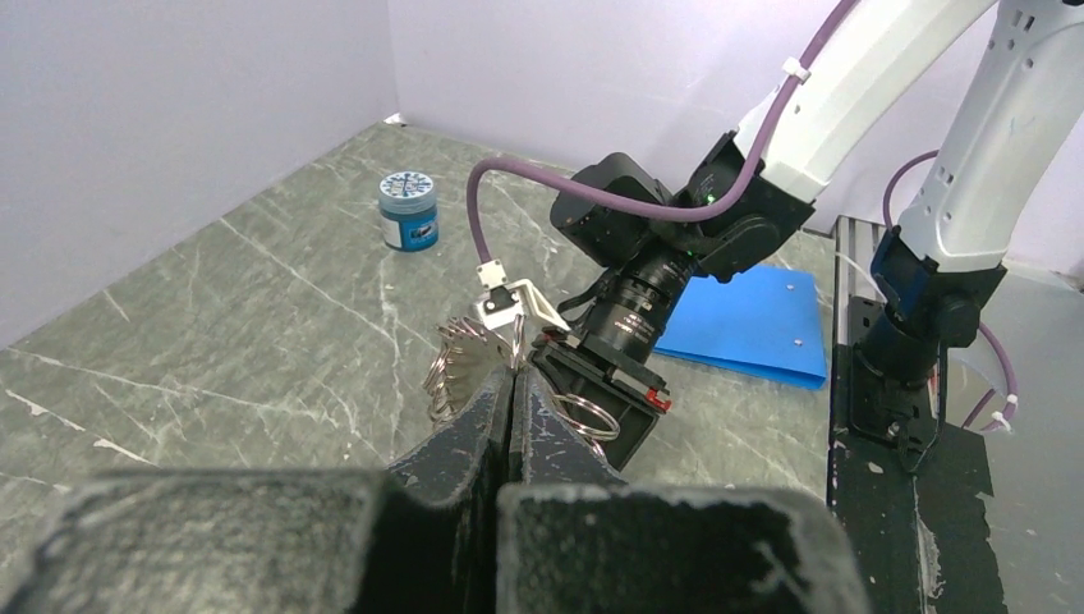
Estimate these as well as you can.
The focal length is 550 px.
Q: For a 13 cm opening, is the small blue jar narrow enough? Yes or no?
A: yes
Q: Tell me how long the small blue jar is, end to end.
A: About 8.9 cm, I think.
